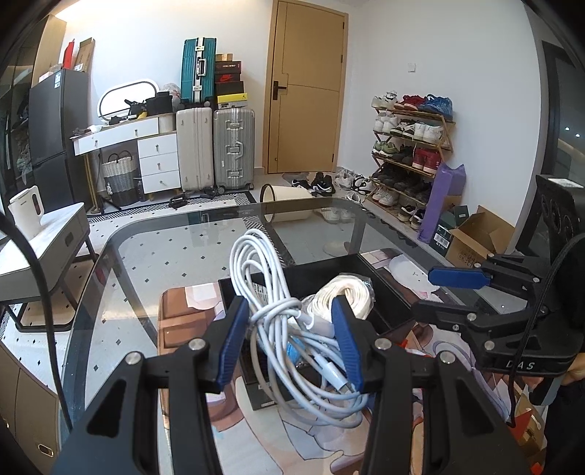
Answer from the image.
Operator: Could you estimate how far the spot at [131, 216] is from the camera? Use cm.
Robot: 144.0 cm
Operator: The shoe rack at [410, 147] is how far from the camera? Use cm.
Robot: 147.4 cm
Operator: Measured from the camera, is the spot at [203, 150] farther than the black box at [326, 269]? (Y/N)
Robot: Y
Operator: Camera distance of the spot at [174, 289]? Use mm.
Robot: 298 mm
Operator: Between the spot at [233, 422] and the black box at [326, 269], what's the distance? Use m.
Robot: 0.202 m
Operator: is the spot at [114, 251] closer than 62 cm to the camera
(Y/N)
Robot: Y
